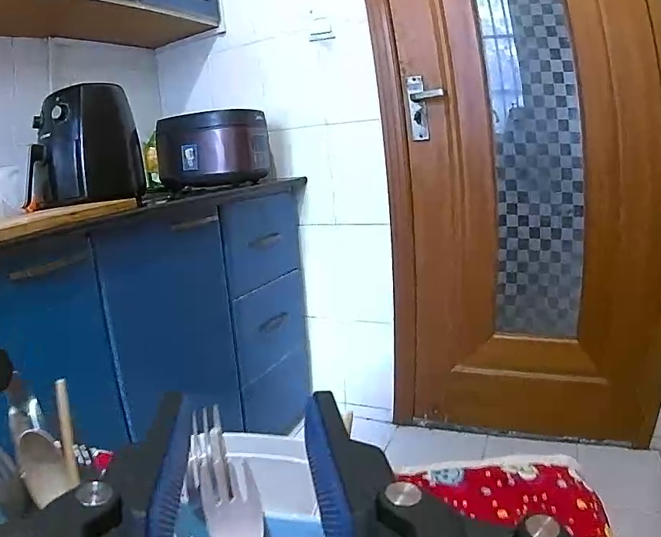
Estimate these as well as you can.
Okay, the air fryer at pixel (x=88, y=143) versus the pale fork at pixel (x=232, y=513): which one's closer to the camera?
The pale fork.
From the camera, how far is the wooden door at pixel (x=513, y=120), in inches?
45.8 inches.
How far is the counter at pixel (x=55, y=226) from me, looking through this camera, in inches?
25.5 inches.
